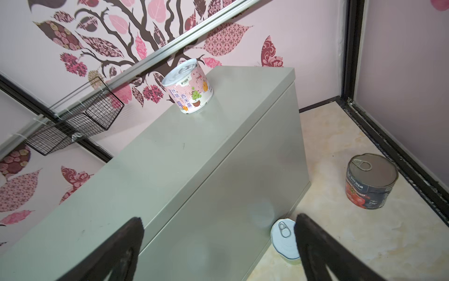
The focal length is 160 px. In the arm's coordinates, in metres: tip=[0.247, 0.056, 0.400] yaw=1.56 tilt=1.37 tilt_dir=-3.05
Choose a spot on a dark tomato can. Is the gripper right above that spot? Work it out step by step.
Dark tomato can: pixel (371, 172)
Spot straight below the gripper: (242, 247)
Offset right in the picture ~ 0.211 m
Offset up in the picture ~ 0.155 m
Picture right, in the arm's axes = (cos(yaw), sin(yaw)) = (cos(1.56), sin(1.56)) = (0.011, 1.000)
Picture up, in the arm's axes = (-sin(yaw), cos(yaw)) = (-1.000, 0.011)
Move = offset right * picture right + offset up * picture up = 0.211 * (0.011, 1.000) + 0.155 * (-1.000, 0.011) = (-0.153, 0.213) m
Goal = tip + move = (0.247, 0.056) + (-0.153, 0.213) = (0.094, 0.269) m
Distance to move = sqrt((-0.153)**2 + 0.213**2) = 0.262 m
Lined up (within 0.02 m)? 0.262 >= 0.02, so no
